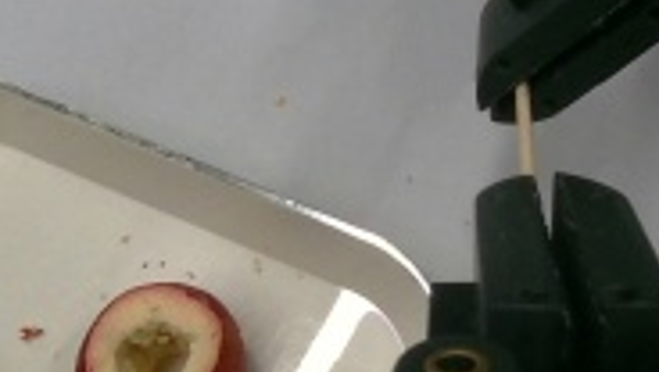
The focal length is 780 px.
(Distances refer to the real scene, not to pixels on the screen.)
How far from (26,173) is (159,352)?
6.6 cm

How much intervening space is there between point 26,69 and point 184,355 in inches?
3.99

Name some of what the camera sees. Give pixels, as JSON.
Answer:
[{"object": "skewer", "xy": [524, 130]}]

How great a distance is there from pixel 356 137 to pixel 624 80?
74mm

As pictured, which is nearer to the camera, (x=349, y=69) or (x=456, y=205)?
(x=456, y=205)

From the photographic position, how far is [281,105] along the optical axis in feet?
0.673

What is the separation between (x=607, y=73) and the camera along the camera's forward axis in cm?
14.3

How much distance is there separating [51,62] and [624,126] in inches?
5.94

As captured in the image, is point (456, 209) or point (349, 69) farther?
point (349, 69)

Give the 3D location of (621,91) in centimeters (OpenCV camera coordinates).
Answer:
(7.8, -2.6, 19.9)

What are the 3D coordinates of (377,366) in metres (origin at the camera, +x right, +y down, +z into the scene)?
(0.011, 0.039, 0.167)

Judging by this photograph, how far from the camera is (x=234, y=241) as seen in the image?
184mm

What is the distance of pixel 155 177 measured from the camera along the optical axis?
0.183 metres

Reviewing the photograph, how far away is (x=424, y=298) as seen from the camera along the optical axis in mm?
159

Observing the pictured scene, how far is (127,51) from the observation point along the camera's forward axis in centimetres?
21.7

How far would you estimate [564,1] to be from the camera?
0.134 meters

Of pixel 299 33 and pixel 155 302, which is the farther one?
pixel 299 33

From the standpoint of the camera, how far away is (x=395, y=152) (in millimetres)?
196
